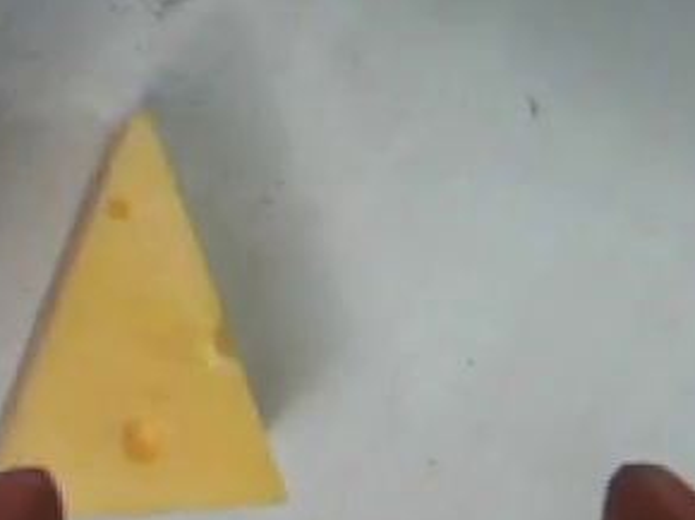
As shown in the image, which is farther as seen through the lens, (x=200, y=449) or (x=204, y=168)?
(x=204, y=168)

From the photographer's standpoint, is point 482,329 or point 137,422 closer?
point 137,422

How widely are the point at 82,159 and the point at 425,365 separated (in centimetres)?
8.0

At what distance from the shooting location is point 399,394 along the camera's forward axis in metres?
0.239

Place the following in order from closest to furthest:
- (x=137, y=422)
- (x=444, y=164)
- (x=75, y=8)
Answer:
(x=137, y=422) → (x=75, y=8) → (x=444, y=164)

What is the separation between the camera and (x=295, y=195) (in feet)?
0.760

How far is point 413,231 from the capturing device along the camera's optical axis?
0.783 feet

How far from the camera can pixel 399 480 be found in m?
0.240

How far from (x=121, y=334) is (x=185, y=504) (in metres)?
0.030

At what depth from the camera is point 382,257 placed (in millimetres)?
237

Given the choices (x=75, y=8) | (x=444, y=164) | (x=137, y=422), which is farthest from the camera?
(x=444, y=164)

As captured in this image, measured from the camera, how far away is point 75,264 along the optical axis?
0.187 meters

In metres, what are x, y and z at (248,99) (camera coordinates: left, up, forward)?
(0.019, 0.031, 0.228)

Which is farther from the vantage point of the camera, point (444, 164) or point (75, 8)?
point (444, 164)

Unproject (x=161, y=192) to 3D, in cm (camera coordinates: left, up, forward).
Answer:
(3.0, 1.1, 19.1)

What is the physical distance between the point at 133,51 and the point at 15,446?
0.259ft

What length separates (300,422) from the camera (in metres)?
0.234

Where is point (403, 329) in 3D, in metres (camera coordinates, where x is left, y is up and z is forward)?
(-0.011, -0.014, 0.239)

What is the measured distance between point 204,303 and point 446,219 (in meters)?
0.066

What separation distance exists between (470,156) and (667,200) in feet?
0.150

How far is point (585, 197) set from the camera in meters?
0.249

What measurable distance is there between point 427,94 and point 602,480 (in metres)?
0.090

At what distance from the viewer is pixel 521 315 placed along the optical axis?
0.246 meters
